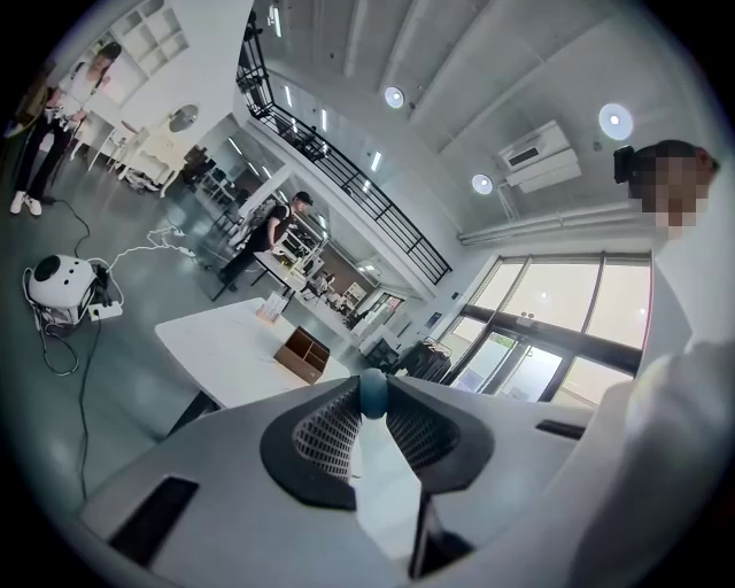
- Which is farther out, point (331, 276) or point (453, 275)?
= point (331, 276)
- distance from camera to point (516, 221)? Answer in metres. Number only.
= 3.26
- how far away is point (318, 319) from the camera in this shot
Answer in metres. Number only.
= 4.52
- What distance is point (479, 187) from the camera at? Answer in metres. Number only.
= 3.31
